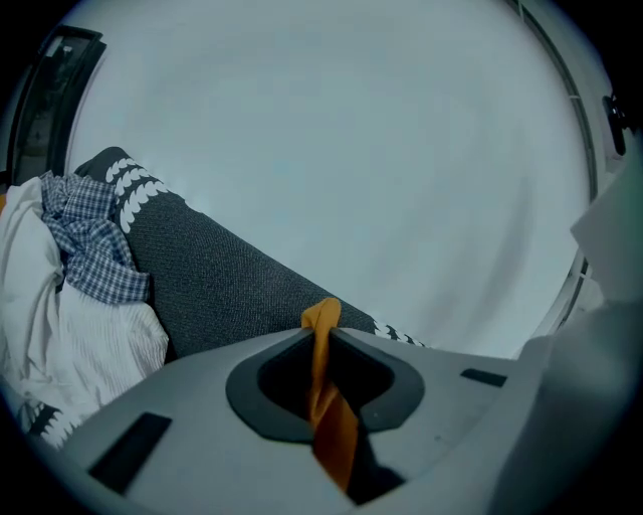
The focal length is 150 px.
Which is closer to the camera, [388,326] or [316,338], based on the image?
[316,338]

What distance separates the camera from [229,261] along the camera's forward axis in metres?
0.191

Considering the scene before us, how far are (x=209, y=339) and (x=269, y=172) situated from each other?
25.7 cm

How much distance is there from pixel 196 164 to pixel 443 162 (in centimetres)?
42.0

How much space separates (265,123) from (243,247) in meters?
0.193

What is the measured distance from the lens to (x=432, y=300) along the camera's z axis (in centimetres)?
27.8

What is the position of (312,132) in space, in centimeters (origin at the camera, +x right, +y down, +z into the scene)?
(-1.1, -17.8, 18.3)

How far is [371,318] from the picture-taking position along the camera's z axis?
0.262m

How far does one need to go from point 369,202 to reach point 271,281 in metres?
0.185

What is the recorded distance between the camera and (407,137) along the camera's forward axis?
0.182m

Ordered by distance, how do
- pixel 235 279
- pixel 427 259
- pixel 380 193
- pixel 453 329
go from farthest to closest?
pixel 453 329 > pixel 427 259 > pixel 380 193 > pixel 235 279

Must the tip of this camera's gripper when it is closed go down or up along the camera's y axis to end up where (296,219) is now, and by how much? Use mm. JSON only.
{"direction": "up", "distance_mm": 108}

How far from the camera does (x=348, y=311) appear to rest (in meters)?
0.242

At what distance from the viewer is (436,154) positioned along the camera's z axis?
18.8 cm

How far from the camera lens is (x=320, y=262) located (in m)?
0.246

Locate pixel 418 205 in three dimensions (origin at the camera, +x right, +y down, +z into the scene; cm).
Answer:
(16.2, -8.2, 21.8)

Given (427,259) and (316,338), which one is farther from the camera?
(427,259)

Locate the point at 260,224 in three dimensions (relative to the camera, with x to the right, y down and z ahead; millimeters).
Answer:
(-93, -48, 225)

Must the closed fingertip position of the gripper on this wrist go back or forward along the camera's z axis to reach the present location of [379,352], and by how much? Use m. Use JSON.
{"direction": "back", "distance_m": 0.042}

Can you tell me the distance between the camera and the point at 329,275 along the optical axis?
25.3 cm

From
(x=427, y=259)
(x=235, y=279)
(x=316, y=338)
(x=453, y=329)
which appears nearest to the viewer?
(x=316, y=338)

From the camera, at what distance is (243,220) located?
22.2 cm

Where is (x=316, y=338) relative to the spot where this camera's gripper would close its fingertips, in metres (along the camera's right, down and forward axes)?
(-0.010, 0.005, -0.012)

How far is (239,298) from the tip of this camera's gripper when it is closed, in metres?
0.137

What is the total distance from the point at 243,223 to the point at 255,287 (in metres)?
0.104

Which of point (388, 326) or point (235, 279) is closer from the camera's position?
point (235, 279)

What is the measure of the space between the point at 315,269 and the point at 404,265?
0.158 m
